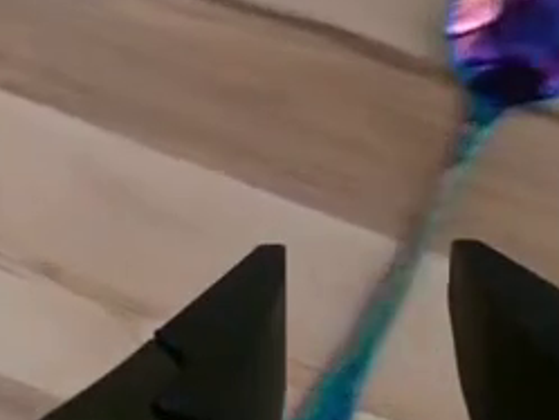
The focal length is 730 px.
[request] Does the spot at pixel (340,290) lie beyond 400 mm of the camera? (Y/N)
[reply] N
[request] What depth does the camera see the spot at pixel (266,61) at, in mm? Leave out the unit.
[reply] 164
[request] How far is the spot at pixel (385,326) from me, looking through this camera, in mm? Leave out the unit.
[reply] 188
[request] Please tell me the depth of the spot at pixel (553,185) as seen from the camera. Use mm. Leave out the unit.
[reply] 163
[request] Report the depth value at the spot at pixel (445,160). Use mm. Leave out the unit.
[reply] 165
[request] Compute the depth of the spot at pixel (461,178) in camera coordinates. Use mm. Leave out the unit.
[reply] 166
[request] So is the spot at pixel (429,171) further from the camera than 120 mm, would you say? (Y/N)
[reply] Y
